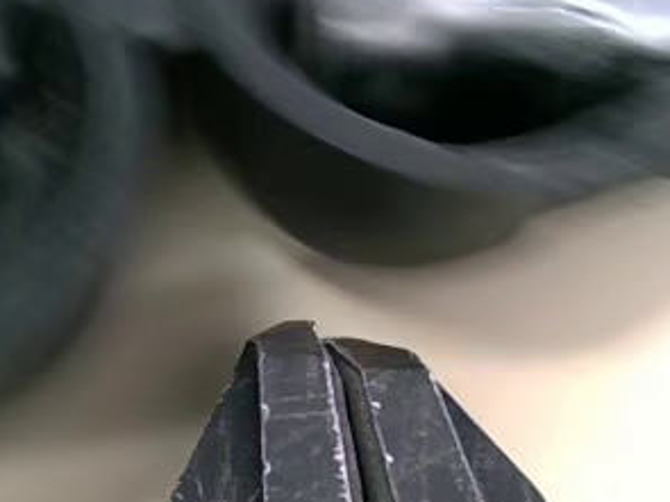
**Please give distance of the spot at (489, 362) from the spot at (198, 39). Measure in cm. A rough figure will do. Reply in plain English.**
roughly 5 cm

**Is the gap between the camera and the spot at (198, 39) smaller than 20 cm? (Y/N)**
Y

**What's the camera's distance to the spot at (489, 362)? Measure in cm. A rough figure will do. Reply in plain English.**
It's roughly 11 cm from the lens.

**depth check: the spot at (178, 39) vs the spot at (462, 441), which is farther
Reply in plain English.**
The spot at (178, 39).

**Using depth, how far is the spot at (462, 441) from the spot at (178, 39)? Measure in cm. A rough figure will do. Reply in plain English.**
roughly 5 cm

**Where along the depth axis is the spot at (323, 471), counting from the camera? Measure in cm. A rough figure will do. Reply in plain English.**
Around 7 cm.

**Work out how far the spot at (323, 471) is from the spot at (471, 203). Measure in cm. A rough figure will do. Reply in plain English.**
4 cm or so.

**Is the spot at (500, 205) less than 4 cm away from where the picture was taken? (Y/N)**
N

